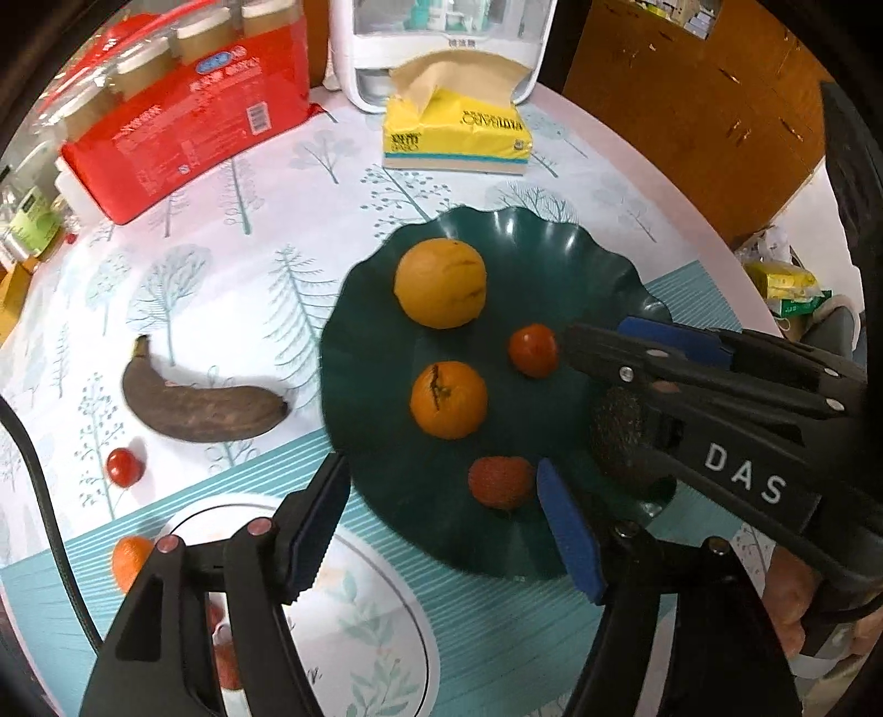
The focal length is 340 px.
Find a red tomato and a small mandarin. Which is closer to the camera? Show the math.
Red tomato: at (532, 350), depth ≈ 17.9 cm
Small mandarin: at (448, 399), depth ≈ 15.7 cm
Compare the depths: 15.7 < 17.9
Answer: small mandarin
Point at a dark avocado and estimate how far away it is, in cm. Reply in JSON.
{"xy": [617, 435], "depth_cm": 14.9}
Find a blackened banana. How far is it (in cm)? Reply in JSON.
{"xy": [199, 399], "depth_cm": 15.2}
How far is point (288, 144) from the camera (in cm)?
28.2
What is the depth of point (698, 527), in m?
0.174
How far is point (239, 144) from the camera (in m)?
0.264
